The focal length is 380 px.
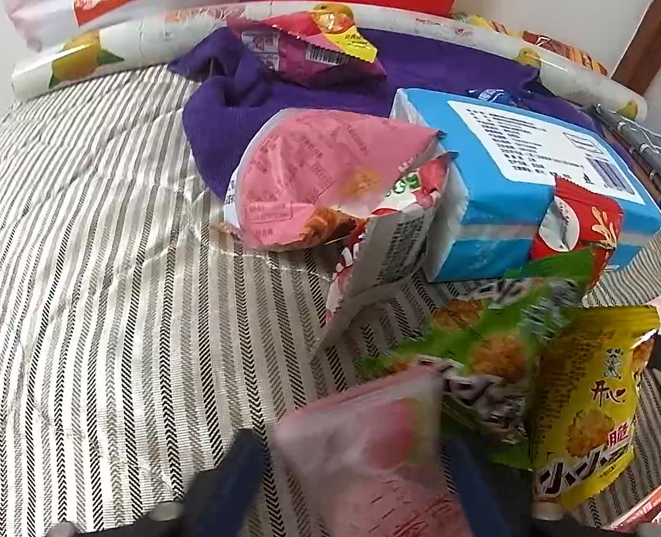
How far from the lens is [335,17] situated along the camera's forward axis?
23.9cm

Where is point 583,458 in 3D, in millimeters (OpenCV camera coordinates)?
(88, 62, 97)

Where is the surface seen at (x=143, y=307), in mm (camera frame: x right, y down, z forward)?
(-79, 14, 147)

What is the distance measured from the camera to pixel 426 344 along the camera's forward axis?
11.7cm

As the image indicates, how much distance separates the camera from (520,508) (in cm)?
6.4

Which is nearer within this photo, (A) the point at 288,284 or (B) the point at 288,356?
(B) the point at 288,356

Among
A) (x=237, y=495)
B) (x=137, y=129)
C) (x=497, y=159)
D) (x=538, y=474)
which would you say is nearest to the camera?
(x=237, y=495)

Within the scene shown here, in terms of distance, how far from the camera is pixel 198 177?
0.667 feet

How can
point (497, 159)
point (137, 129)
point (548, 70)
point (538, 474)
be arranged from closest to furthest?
point (538, 474)
point (497, 159)
point (137, 129)
point (548, 70)

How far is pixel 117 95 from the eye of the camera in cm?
27.5

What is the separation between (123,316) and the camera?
0.143 metres

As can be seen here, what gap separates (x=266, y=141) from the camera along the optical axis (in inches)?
5.40

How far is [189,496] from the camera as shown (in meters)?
0.074

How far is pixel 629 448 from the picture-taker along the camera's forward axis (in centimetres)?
10.8

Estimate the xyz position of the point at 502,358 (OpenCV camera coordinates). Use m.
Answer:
(0.051, 0.025, 0.102)

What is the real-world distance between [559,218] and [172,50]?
13.97 inches

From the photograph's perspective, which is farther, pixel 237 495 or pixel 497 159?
pixel 497 159

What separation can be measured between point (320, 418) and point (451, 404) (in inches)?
1.60

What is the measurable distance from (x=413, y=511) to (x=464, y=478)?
0.025 meters

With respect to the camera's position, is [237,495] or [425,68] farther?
[425,68]

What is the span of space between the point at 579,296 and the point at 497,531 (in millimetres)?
78

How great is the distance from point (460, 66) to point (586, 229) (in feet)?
0.995

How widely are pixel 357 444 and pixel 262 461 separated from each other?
2.9 centimetres
